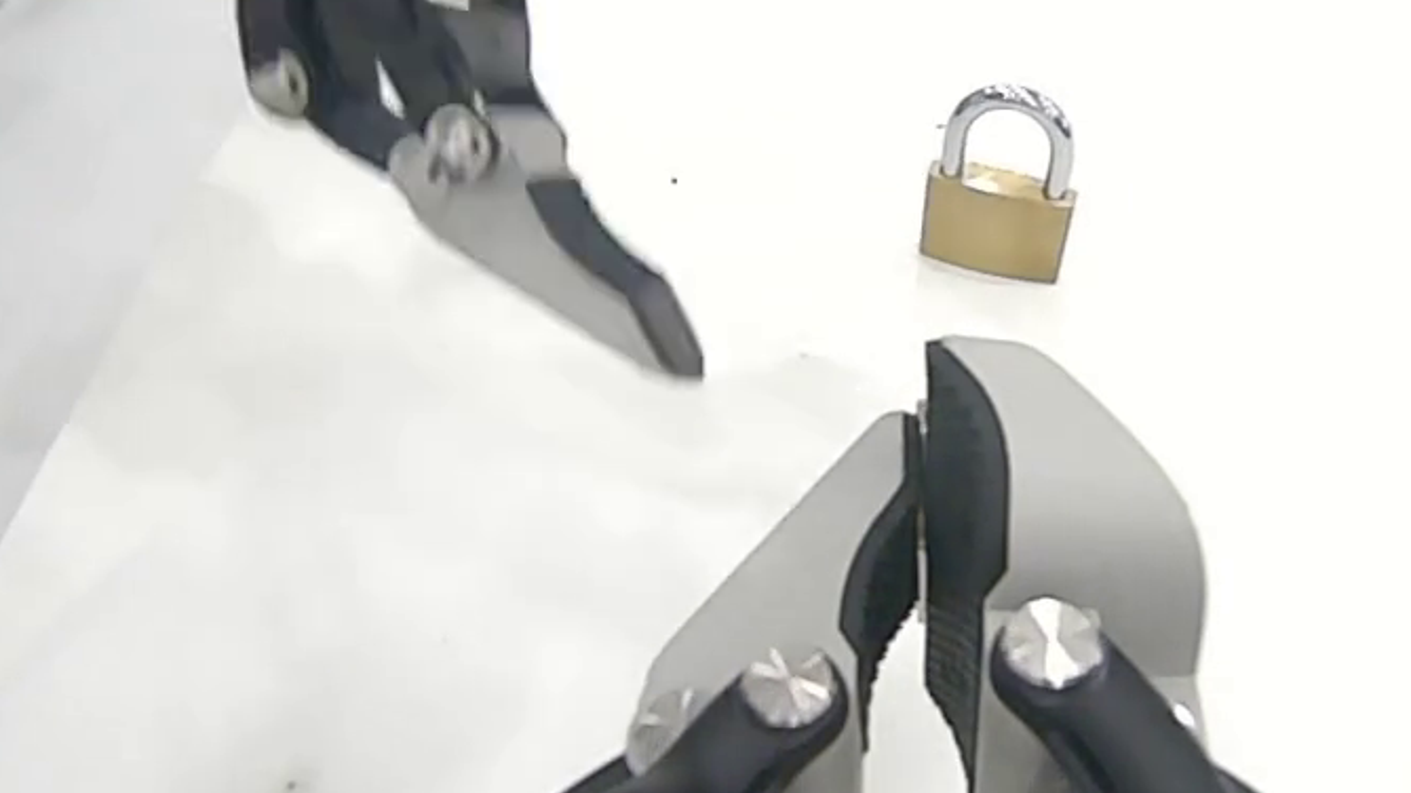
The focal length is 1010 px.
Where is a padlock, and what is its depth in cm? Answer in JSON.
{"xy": [998, 222], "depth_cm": 30.6}
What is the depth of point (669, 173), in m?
0.341
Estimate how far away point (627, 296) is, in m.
0.176
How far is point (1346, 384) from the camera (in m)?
0.292
